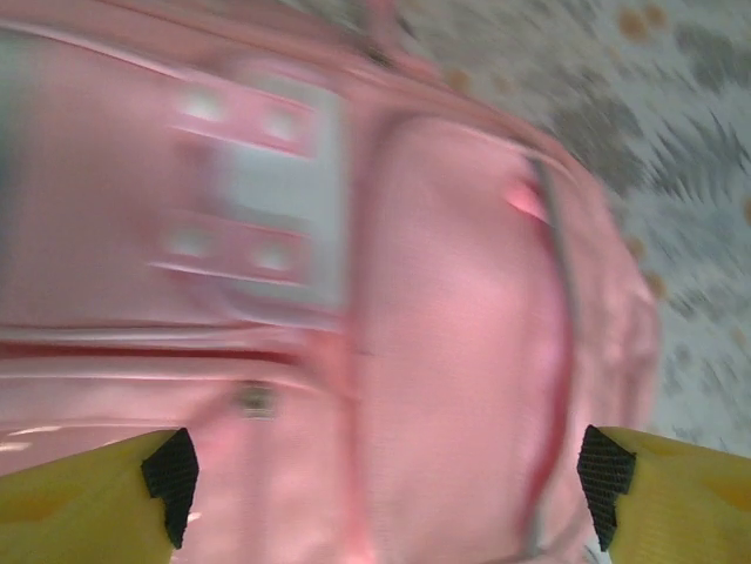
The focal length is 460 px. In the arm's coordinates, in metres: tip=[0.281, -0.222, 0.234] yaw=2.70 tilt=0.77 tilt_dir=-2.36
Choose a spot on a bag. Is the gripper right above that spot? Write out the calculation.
Bag: pixel (285, 249)
Going straight down, the gripper lands at: (312, 428)
Offset right in the picture ≈ -0.014 m
Offset up in the picture ≈ 0.072 m
Picture right, in the arm's axes = (cos(yaw), sin(yaw)) = (cos(2.70), sin(2.70)) = (-0.904, 0.427)
Picture up, in the arm's axes = (-sin(yaw), cos(yaw)) = (-0.427, -0.904)
Move = offset right × picture right + offset up × picture up = -0.014 × (-0.904, 0.427) + 0.072 × (-0.427, -0.904) = (-0.018, -0.071) m
New position = tip + move = (0.281, -0.222) + (-0.018, -0.071) = (0.263, -0.293) m
Distance to move = √((-0.018)² + (-0.071)²) = 0.073 m
Lined up (within 0.02 m)? 0.073 ≥ 0.02, so no
